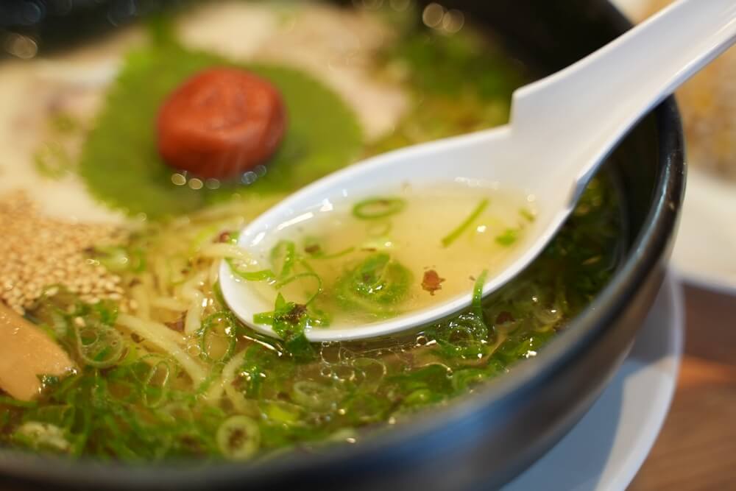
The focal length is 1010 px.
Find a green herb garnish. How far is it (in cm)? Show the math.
Location: (143, 168)
Endpoints: (84, 144), (360, 129)
Span in pixels = √((360 − 84)² + (144 − 129)²) = 276 px
Actual span ≈ 7.0 cm
Depth = focal length × actual span ÷ span in pixels = 1010 × 7.0 ÷ 276 = 25.6 cm
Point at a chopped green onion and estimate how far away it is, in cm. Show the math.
Location: (374, 284)
Endpoints: (335, 295), (411, 274)
Span in pixels = √((411 − 335)² + (295 − 274)²) = 79 px
Actual span ≈ 1.6 cm
Depth = focal length × actual span ÷ span in pixels = 1010 × 1.6 ÷ 79 = 20.5 cm
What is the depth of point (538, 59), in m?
0.265
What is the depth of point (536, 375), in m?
0.155
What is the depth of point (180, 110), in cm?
23.8
